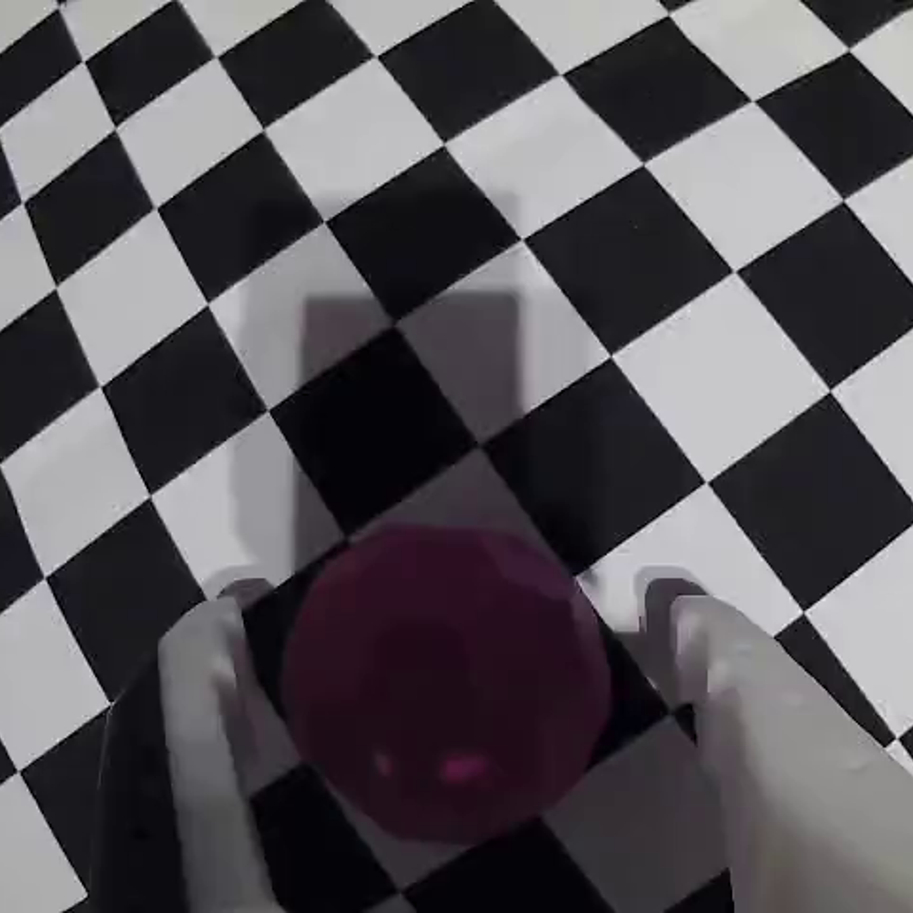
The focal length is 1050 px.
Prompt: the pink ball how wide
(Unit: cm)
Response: 3.2

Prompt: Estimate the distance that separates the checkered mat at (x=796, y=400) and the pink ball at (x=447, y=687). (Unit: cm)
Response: 6.2

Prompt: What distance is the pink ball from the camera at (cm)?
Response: 9.4

